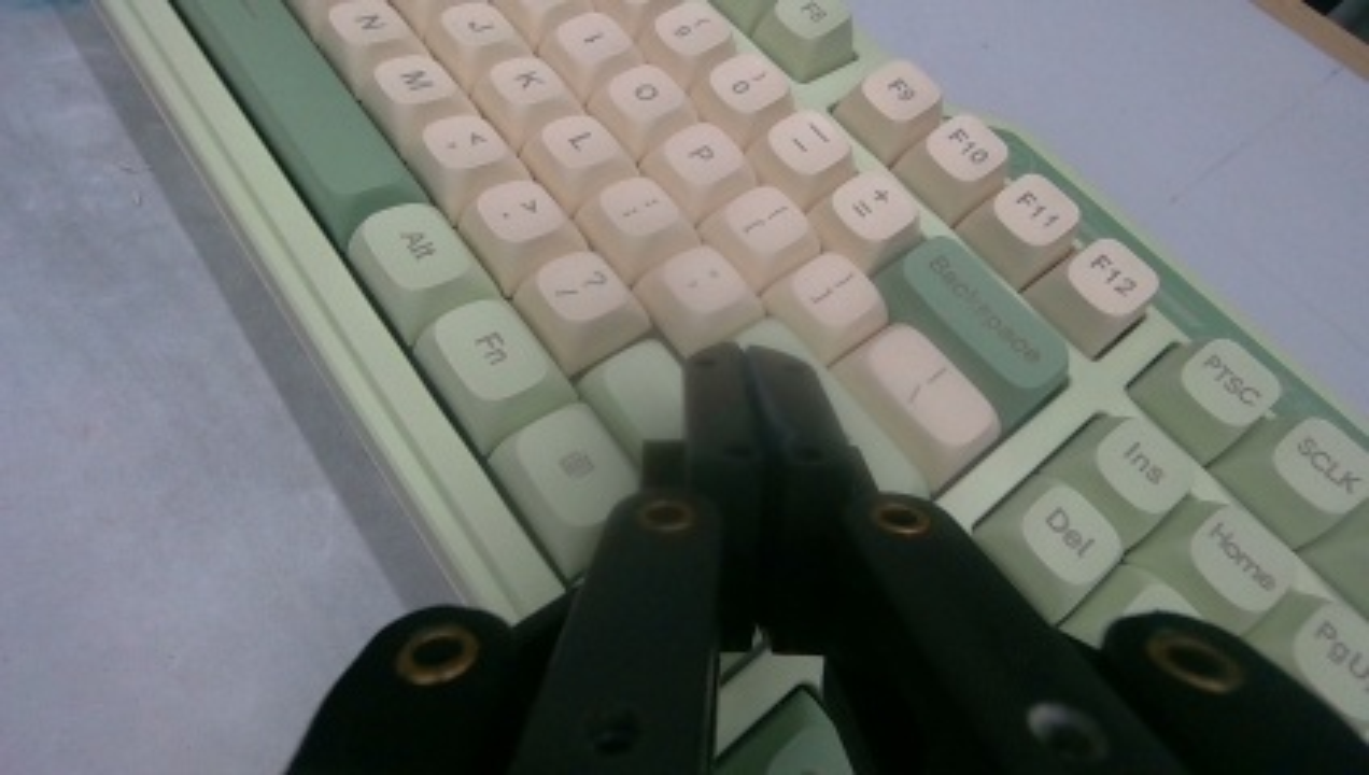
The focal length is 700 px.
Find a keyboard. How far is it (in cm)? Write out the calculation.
Pixel: (553, 188)
Opposite edges: (251, 253), (1323, 395)
Size in pixels = √((1323 − 251)² + (395 − 253)²) = 1081 px
Actual size ≈ 20.3 cm
Depth = focal length × actual size ÷ size in pixels = 700 × 20.3 ÷ 1081 = 13.1 cm
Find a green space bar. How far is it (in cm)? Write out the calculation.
Pixel: (334, 153)
Opposite edges: (259, 128), (334, 77)
Size in pixels = √((334 − 259)² + (128 − 77)²) = 91 px
Actual size ≈ 1.7 cm
Depth = focal length × actual size ÷ size in pixels = 700 × 1.7 ÷ 91 = 13.1 cm
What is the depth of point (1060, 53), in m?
0.243
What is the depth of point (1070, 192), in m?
0.152
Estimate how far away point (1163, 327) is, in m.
0.138
